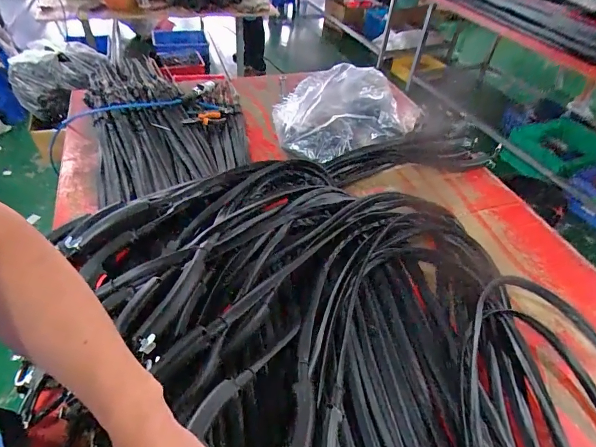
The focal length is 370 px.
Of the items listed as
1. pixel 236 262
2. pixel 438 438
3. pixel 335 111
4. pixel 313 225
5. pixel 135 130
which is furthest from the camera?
pixel 335 111

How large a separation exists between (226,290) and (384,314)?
1.013 feet

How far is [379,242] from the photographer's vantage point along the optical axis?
83.9 centimetres

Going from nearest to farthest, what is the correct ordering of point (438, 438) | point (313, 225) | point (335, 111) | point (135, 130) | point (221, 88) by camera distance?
point (438, 438)
point (313, 225)
point (135, 130)
point (335, 111)
point (221, 88)

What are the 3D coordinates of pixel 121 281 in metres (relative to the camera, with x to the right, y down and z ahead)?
(-0.302, 0.100, 0.627)

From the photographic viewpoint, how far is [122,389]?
1.193 feet

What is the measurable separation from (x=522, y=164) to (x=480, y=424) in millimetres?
2366

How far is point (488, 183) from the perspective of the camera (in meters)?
1.137

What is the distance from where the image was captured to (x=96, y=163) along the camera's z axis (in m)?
1.046

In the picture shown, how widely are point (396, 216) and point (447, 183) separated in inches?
12.04

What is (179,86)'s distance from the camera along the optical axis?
1.290m

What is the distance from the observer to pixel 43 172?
6.887ft

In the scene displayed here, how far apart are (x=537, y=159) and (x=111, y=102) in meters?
2.582

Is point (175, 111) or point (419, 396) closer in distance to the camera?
point (419, 396)

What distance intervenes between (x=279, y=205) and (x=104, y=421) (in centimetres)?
54.0

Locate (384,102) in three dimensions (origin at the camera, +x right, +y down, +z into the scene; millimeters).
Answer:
(292, -408, 1234)

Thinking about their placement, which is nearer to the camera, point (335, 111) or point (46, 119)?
point (335, 111)

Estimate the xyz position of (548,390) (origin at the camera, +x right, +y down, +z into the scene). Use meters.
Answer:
(0.464, 0.310, 0.679)

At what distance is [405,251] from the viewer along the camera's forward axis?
83.8 centimetres

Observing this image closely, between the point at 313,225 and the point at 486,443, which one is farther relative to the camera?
the point at 313,225

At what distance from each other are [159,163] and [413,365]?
31.12 inches

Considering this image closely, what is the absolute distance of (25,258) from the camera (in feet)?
1.147

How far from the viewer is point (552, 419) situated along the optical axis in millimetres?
639
